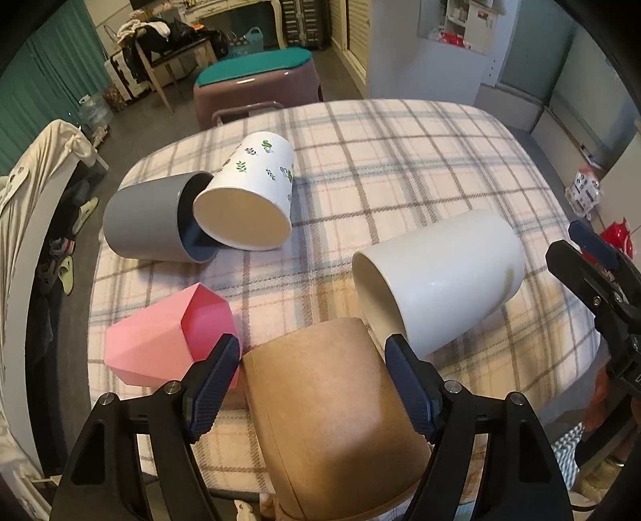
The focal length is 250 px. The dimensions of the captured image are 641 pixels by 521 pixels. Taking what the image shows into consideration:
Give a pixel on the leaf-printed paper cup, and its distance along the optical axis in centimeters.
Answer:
[252, 188], 13.8 centimeters

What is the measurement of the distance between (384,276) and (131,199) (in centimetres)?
18.9

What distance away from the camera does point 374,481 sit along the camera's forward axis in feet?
0.218

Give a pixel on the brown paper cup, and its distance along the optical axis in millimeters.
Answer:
(333, 417), 82 millimeters

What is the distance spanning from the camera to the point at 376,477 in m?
0.067

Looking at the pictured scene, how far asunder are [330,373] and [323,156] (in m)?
0.208

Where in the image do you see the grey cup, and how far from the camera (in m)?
(144,221), 0.146 m

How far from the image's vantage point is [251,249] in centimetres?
19.6

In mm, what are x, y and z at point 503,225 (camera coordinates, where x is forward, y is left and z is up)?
(114, -116, 30)

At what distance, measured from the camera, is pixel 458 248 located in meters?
0.109

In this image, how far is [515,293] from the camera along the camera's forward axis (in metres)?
0.120

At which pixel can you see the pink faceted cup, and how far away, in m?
[160, 345], 0.112 m

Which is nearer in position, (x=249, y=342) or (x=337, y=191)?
(x=249, y=342)

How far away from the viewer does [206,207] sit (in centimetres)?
15.3

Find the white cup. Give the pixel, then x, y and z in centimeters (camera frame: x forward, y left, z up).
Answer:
(445, 277), at (10.4, -6.3, -0.1)

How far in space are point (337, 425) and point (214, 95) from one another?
66.2 centimetres

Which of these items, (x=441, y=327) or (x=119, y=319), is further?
(x=119, y=319)

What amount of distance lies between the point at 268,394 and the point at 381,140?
0.258 m

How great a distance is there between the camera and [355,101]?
0.860 ft

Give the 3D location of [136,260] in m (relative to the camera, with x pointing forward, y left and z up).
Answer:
(0.208, 0.181, 0.014)

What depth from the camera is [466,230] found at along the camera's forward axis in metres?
0.115
